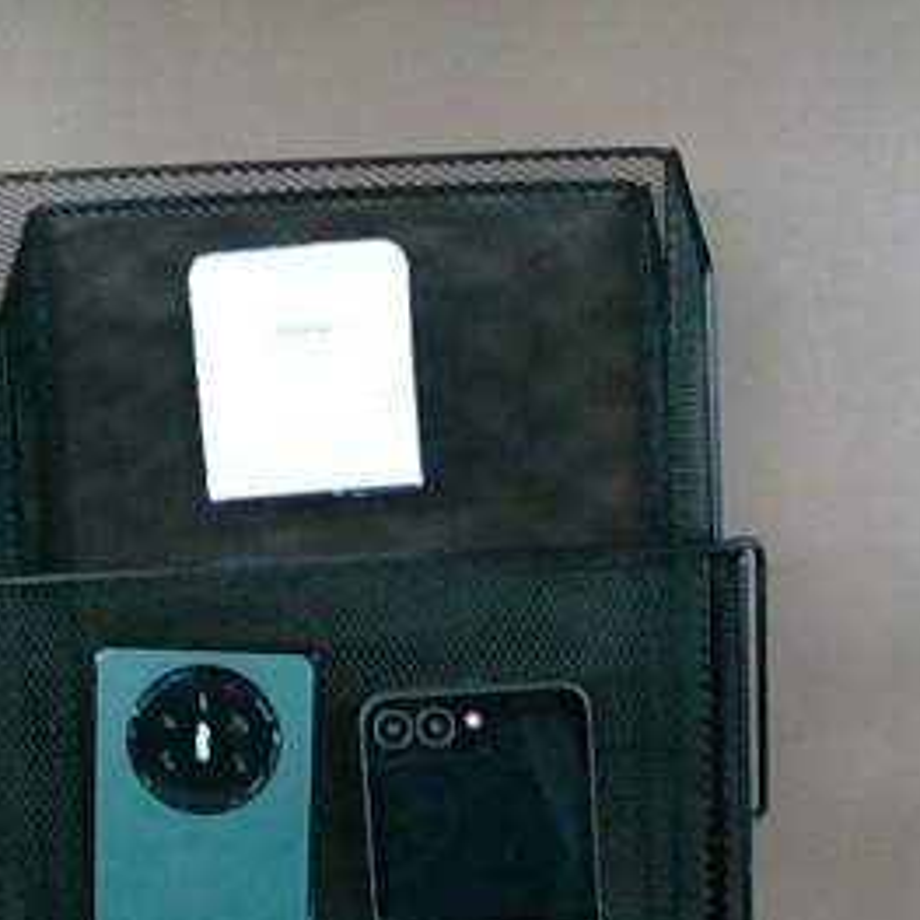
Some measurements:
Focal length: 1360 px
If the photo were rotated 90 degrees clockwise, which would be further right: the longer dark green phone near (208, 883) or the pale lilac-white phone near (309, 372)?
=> The pale lilac-white phone
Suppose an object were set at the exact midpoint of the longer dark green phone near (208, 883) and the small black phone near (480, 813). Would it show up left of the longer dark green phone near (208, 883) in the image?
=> No
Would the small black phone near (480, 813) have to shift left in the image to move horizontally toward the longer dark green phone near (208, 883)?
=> Yes
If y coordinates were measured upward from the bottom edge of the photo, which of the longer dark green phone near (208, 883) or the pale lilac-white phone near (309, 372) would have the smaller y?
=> The longer dark green phone
